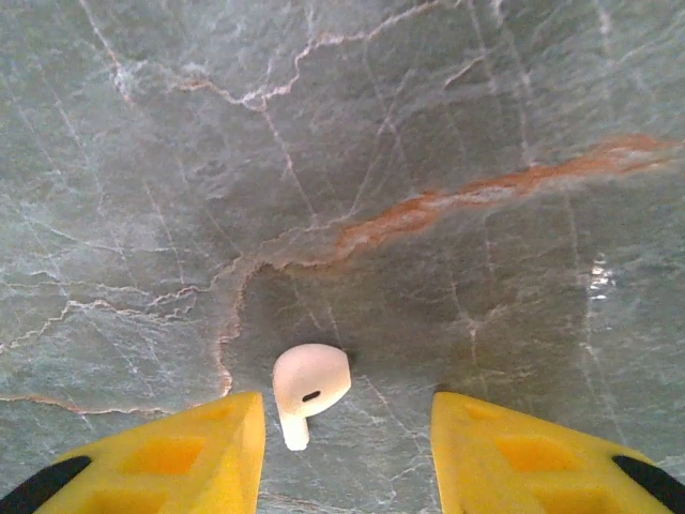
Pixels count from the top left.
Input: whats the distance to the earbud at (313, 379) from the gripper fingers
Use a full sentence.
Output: The earbud at (313, 379) is located 12 millimeters from the end effector's fingertips.
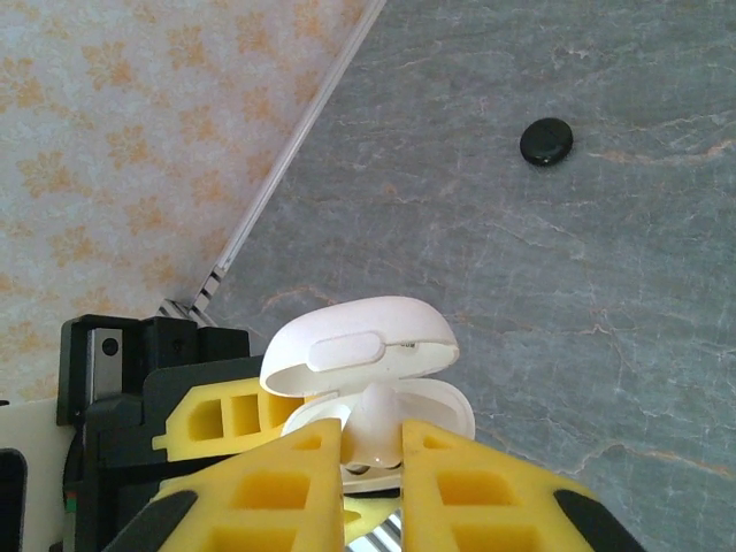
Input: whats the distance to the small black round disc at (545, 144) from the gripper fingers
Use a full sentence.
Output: The small black round disc at (545, 144) is located 413 millimeters from the end effector's fingertips.
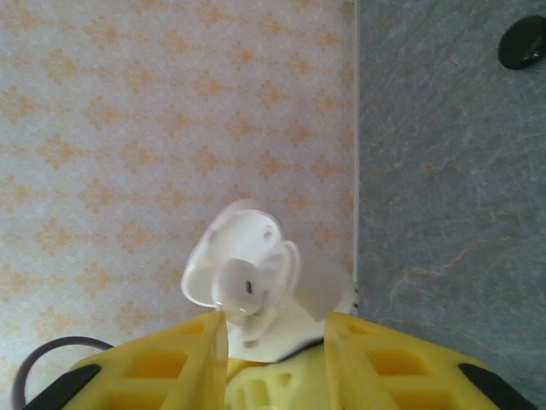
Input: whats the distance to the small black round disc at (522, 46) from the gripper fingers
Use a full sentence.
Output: The small black round disc at (522, 46) is located 392 millimeters from the end effector's fingertips.
